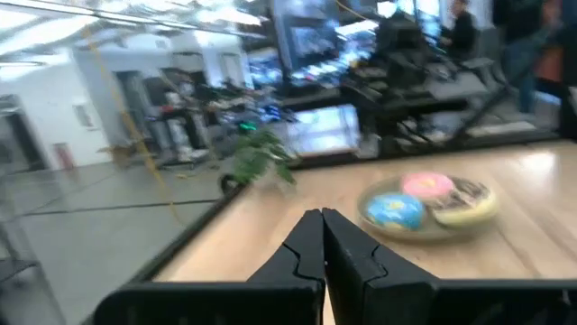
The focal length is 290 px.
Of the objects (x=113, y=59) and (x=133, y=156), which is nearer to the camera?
(x=113, y=59)

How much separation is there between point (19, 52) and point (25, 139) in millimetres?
1248

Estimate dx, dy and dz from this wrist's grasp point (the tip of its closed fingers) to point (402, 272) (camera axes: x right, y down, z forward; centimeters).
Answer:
(1.3, 0.3, -4.9)

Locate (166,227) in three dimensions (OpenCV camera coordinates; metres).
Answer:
(-1.108, 0.555, 2.584)

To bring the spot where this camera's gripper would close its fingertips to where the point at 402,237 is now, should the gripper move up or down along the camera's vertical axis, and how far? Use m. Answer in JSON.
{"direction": "down", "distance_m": 0.079}

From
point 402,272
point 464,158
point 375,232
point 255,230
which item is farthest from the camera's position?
point 464,158

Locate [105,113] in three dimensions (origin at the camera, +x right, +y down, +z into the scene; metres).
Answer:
(-2.976, -0.837, 4.655)

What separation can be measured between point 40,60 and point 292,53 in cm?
489.9

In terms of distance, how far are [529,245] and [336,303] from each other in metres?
0.385

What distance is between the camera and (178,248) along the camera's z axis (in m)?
0.510

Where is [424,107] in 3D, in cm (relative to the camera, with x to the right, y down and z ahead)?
(50.6, -21.8, 110.3)

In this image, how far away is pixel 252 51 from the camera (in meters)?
4.403

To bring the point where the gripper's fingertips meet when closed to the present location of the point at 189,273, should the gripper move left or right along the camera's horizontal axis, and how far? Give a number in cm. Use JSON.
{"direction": "left", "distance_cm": 16.3}

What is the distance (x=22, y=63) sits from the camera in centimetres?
421.4

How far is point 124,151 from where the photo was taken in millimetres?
4806

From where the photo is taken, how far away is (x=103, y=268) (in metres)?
2.138

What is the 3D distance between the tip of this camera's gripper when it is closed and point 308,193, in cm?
53.0

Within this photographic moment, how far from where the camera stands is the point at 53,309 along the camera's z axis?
182.4 cm

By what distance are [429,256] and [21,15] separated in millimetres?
5805

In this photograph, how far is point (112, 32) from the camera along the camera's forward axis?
13.579 feet

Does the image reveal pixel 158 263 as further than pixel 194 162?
No

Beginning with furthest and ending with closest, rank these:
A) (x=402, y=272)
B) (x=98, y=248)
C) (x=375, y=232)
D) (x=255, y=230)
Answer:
(x=98, y=248) → (x=255, y=230) → (x=375, y=232) → (x=402, y=272)

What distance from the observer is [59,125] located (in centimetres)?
453.4

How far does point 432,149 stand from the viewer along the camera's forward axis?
0.702 metres

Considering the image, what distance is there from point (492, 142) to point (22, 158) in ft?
19.214

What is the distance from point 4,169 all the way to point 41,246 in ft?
8.236

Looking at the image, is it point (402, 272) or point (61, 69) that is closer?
point (402, 272)
